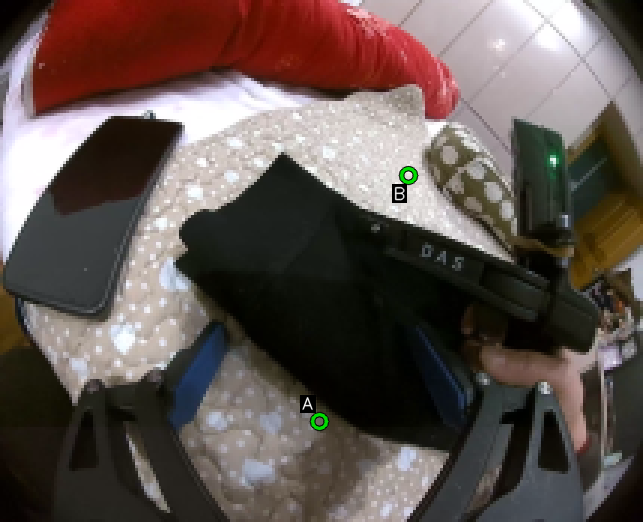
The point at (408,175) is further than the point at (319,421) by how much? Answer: about 22.4 cm
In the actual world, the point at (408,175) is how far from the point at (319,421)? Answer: about 33.1 cm
